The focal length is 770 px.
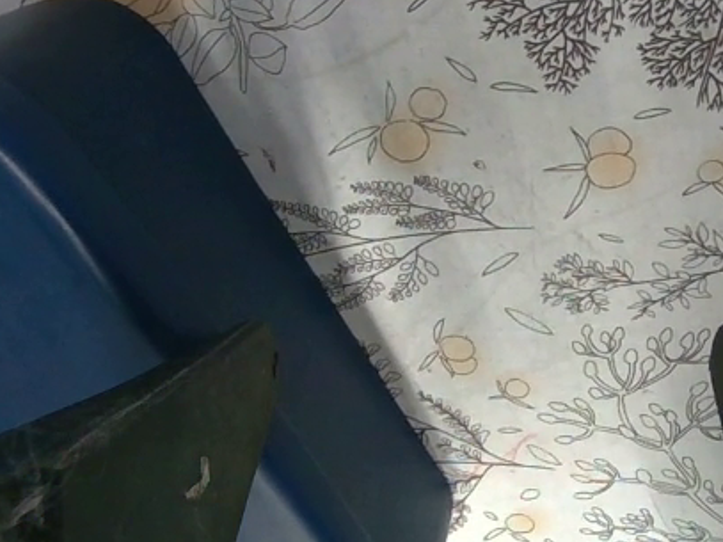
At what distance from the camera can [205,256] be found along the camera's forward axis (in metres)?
0.163

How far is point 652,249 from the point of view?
0.175 meters

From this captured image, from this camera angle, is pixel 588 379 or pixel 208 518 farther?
pixel 588 379

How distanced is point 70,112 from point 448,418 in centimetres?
12.9

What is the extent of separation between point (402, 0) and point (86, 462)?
11.2 cm

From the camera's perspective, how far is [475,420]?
0.218 meters

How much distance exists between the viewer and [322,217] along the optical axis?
196mm

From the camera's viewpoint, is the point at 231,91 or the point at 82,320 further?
the point at 231,91

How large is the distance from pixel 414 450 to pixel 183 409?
0.119 m

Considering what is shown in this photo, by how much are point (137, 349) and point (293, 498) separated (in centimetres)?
4.5

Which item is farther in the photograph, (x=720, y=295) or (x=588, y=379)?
(x=588, y=379)

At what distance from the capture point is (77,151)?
0.460 feet

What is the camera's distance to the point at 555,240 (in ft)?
0.594

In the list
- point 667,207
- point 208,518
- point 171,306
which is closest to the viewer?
point 208,518

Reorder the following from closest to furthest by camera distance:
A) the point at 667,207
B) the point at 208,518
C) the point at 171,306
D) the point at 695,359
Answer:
the point at 208,518, the point at 171,306, the point at 667,207, the point at 695,359

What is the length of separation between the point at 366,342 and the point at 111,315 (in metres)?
0.086

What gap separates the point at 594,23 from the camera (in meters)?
0.151

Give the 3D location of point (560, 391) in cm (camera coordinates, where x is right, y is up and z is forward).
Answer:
(5.4, -3.3, 20.5)

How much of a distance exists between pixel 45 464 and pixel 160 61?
11.1 cm

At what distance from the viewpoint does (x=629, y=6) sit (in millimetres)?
147

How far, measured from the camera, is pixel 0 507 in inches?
3.00

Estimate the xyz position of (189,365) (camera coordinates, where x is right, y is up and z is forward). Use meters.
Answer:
(-0.025, -0.014, 0.121)

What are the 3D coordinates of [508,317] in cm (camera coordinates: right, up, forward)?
(3.8, -1.2, 19.7)
